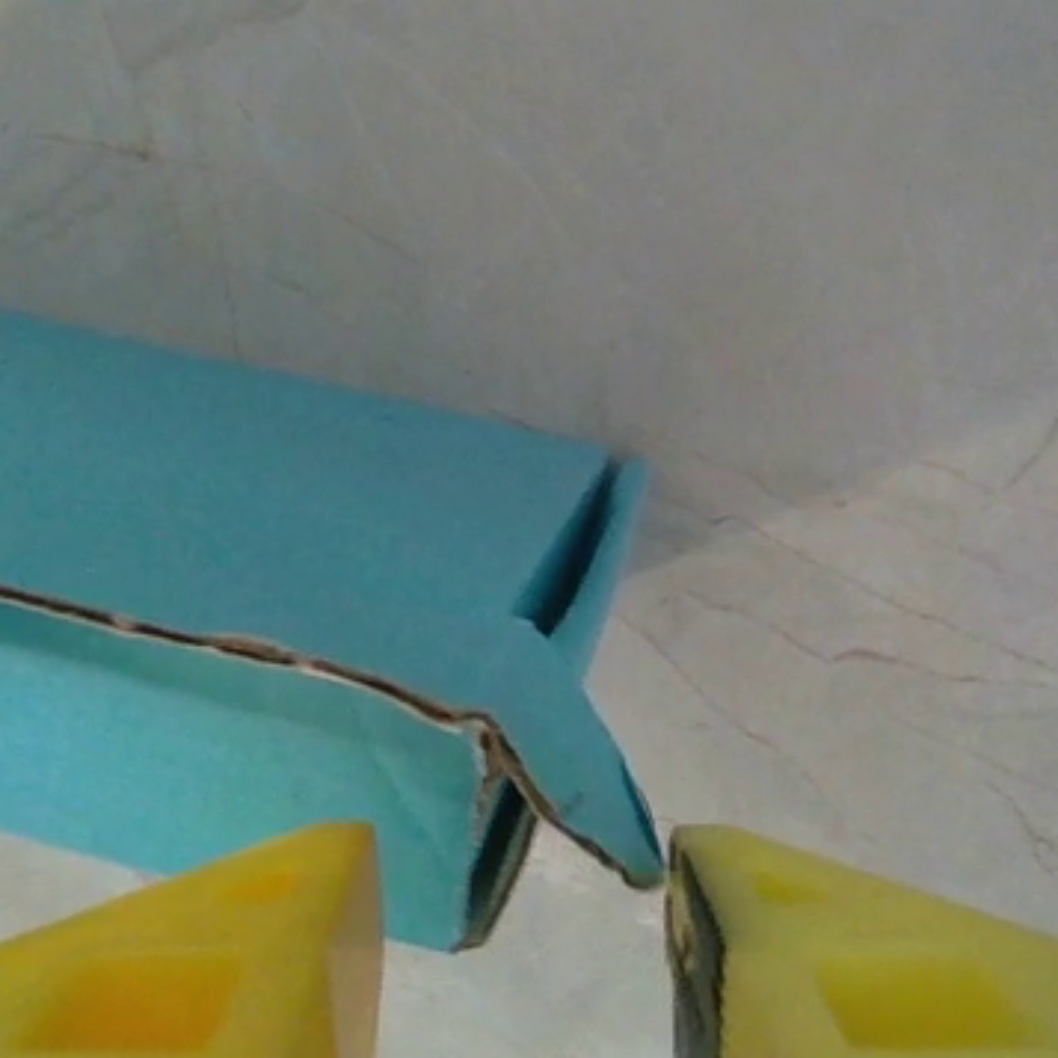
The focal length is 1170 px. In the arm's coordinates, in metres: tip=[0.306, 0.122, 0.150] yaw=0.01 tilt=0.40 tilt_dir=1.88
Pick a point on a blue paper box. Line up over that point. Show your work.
Blue paper box: pixel (336, 620)
Where the gripper would land: (545, 804)
Offset right in the picture ≈ -0.023 m
Offset up in the picture ≈ 0.014 m
Picture right, in the arm's axes = (cos(yaw), sin(yaw)) = (cos(0.01), sin(0.01)) = (1.000, 0.010)
Picture up, in the arm's axes = (-sin(yaw), cos(yaw)) = (-0.010, 1.000)
Move = offset right × picture right + offset up × picture up = -0.023 × (1.000, 0.010) + 0.014 × (-0.010, 1.000) = (-0.023, 0.014) m
Target = tip + move = (0.306, 0.122) + (-0.023, 0.014) = (0.283, 0.136) m
Distance to move = √((-0.023)² + 0.014²) = 0.027 m
Lined up before moving (within 0.02 m)? 0.027 ≥ 0.02, so no
